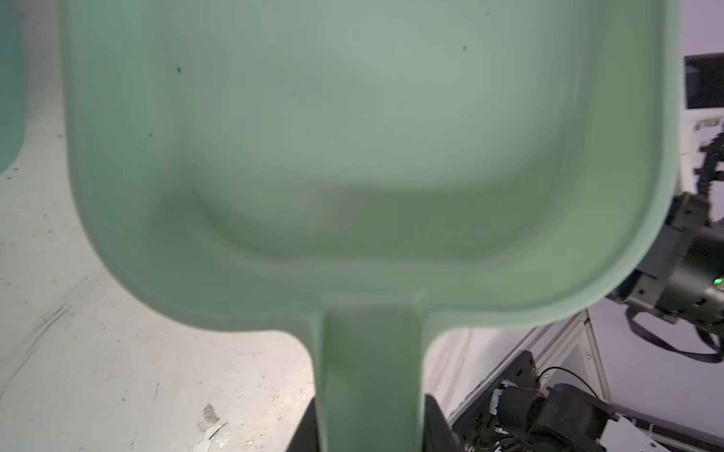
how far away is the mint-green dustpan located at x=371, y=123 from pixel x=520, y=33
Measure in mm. 49 mm
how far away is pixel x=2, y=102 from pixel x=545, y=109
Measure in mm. 321 mm
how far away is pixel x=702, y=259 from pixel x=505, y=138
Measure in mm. 185 mm
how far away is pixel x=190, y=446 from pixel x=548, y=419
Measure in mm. 404 mm
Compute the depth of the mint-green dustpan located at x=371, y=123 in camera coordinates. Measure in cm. 10.0 cm
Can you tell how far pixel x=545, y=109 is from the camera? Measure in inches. 3.6 in
